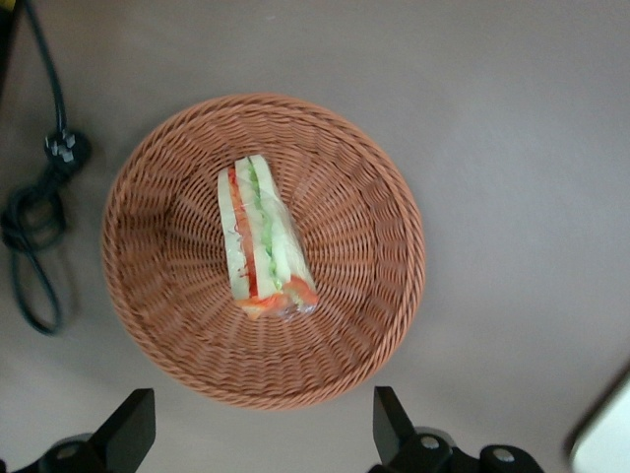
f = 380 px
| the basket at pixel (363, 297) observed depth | 38.6 centimetres |
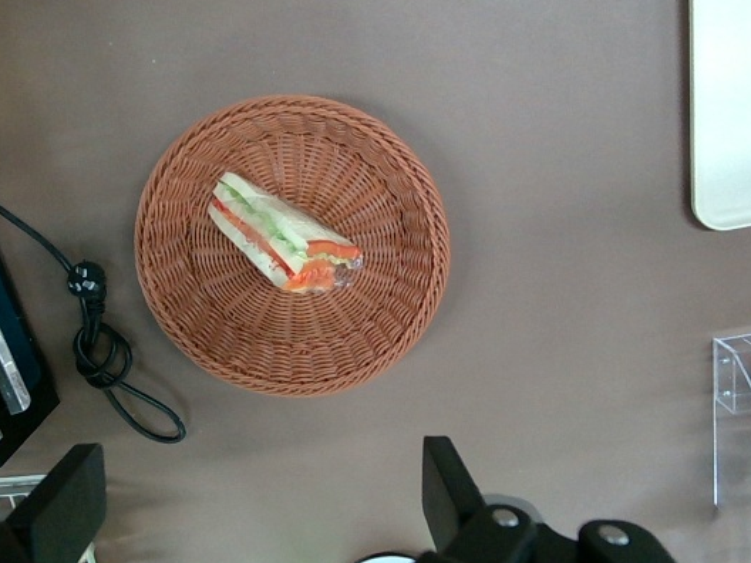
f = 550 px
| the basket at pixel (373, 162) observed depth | 52.4 centimetres |
